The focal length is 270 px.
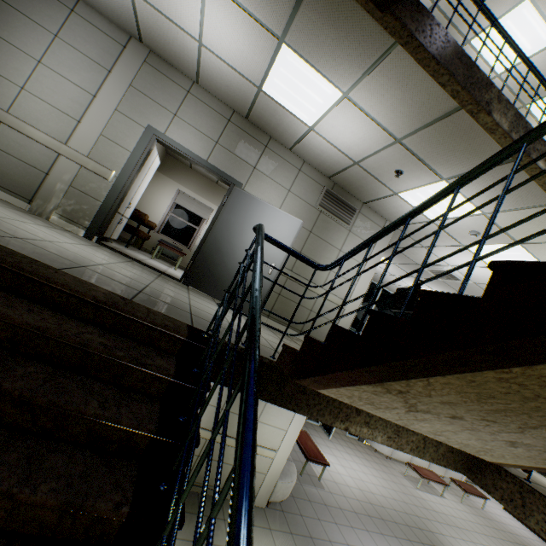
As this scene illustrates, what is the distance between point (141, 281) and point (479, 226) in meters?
5.53

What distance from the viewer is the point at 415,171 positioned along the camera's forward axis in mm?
4312

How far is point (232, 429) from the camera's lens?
5.48 m

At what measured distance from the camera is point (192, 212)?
970 centimetres

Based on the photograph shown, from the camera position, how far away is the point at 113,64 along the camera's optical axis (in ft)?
14.6

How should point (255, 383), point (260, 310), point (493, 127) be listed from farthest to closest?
1. point (493, 127)
2. point (260, 310)
3. point (255, 383)

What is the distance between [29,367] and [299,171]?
5.23 m

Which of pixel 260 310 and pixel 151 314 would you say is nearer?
pixel 260 310

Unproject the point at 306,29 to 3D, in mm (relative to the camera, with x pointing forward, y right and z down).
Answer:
(3002, 371, -2678)

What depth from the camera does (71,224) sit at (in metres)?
4.41

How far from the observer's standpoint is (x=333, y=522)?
6.38m

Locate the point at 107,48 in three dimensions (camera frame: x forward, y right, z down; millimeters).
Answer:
(4426, -2676, -3644)

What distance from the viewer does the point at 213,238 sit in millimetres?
5000

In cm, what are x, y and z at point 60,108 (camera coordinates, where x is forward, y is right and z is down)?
(428, -334, -258)

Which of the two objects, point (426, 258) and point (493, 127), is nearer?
point (426, 258)

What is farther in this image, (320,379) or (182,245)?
(182,245)

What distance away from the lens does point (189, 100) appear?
4.86 m

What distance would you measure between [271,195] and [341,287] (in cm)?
250

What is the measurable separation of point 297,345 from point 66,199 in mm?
4383

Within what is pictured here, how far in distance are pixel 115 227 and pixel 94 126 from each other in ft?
6.03

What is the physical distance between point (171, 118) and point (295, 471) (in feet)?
26.0

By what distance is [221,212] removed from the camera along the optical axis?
5.04 metres

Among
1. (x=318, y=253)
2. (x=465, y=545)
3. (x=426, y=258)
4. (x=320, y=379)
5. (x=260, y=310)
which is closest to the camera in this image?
(x=260, y=310)
